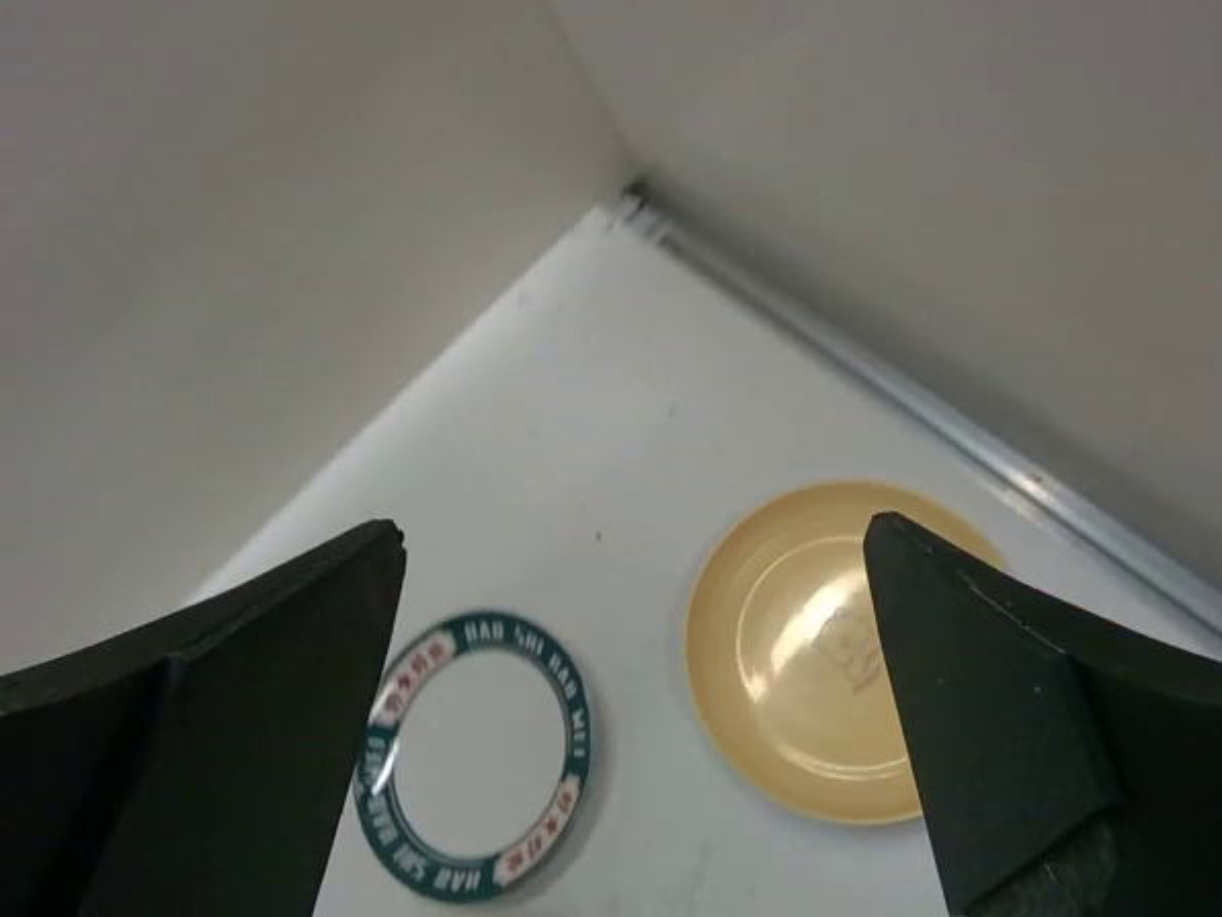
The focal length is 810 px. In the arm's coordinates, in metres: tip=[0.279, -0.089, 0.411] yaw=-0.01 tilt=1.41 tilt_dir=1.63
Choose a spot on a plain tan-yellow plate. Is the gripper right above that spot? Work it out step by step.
Plain tan-yellow plate: pixel (782, 639)
Where the gripper would land: (894, 778)
Gap right in the image ≈ -0.055 m
Gap up in the image ≈ 0.081 m
Image right, in the arm's axes = (cos(yaw), sin(yaw)) = (cos(-0.01), sin(-0.01)) = (1.000, -0.010)
Image up, in the arm's axes = (-sin(yaw), cos(yaw)) = (0.010, 1.000)
Move = gap right × image right + gap up × image up = -0.055 × (1.000, -0.010) + 0.081 × (0.010, 1.000) = (-0.054, 0.082) m
Goal = tip + move = (0.279, -0.089) + (-0.054, 0.082) = (0.225, -0.007) m
Length of the move = √((-0.054)² + 0.082²) = 0.098 m
Lined up (within 0.02 m)? 0.098 ≥ 0.02, so no
